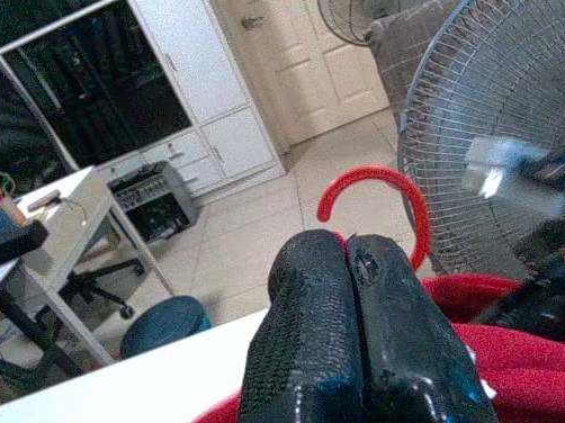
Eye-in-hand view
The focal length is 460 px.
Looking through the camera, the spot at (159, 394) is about 52 cm away.
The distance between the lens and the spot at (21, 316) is 105 cm.
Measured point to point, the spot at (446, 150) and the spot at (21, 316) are 99 cm apart.
